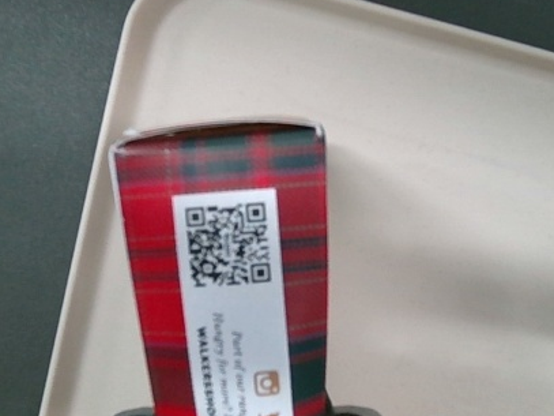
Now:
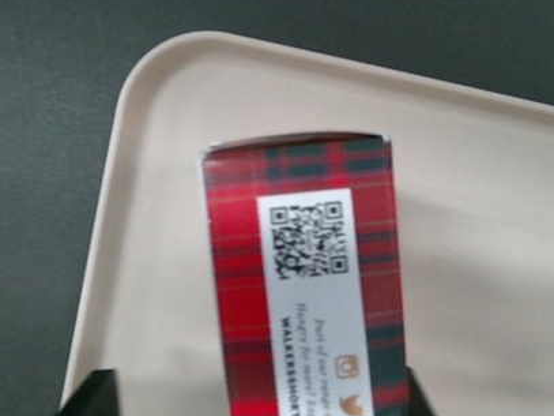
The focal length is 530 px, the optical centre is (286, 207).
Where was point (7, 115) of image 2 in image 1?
[22, 36]
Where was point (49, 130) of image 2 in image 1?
[60, 52]
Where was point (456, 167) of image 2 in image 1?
[440, 104]
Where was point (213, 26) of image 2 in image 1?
out of view
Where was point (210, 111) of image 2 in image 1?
[209, 40]
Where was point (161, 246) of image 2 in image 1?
hidden
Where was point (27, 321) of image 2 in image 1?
[35, 229]
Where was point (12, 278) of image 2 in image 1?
[22, 189]
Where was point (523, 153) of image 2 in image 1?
[504, 94]
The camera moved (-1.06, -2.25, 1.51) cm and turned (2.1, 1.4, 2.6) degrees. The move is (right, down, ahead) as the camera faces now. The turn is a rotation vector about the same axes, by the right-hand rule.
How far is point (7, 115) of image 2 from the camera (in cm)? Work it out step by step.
In image 1: (22, 36)
Lens distortion: small
With the camera's turn undone = (22, 36) rotated by (-2.1, -1.4, -2.6) degrees = (1, 68)
Parallax in y = 68 - 115 = -47 px
Pixels from centre = 68 - 207 = -139 px
Depth = (focal length · move down - pixels from centre · move ahead) / parallax = (530 · (-2.25) - (-139) · 1.51) / (-47) = (-1192.5 - (-209.89)) / (-47) = -982.61 / (-47) = 20.9 cm
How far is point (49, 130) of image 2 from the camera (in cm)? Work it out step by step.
In image 1: (60, 52)
Lens distortion: small
With the camera's turn undone = (60, 52) rotated by (-2.1, -1.4, -2.6) degrees = (40, 82)
Parallax in y = 82 - 130 = -48 px
Pixels from centre = 82 - 207 = -125 px
Depth = (focal length · move down - pixels from centre · move ahead) / parallax = (530 · (-2.25) - (-125) · 1.51) / (-48) = (-1192.5 - (-188.75)) / (-48) = -1003.75 / (-48) = 20.9 cm
